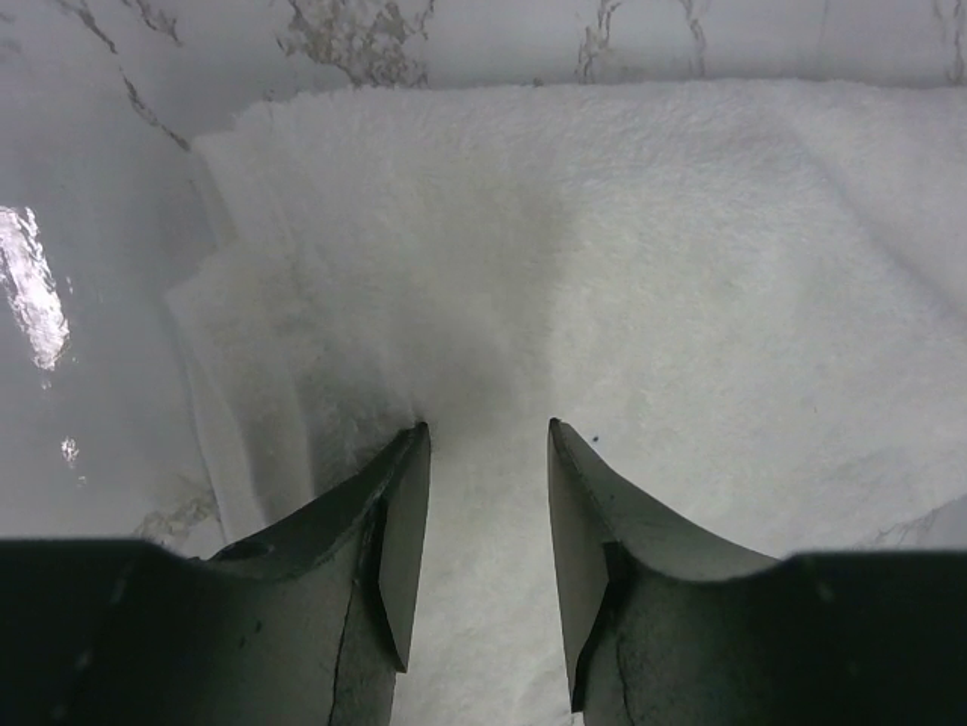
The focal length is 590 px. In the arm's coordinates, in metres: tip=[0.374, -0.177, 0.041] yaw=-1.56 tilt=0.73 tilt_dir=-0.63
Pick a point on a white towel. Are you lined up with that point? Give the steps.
White towel: pixel (706, 273)
Spot straight below the gripper: (466, 424)
Gap right in the picture ≈ 0.077 m
Gap up in the picture ≈ 0.035 m
Picture right, in the arm's axes = (cos(yaw), sin(yaw)) = (cos(-1.56), sin(-1.56)) = (0.011, -1.000)
Picture up, in the arm's axes = (-sin(yaw), cos(yaw)) = (1.000, 0.011)
Move = gap right · picture right + gap up · picture up = 0.077 · (0.011, -1.000) + 0.035 · (1.000, 0.011) = (0.036, -0.077) m
Goal = tip + move = (0.374, -0.177) + (0.036, -0.077) = (0.410, -0.254) m
Length of the move = √(0.036² + (-0.077)²) = 0.085 m
Lined up (within 0.02 m)? 0.085 ≥ 0.02, so no
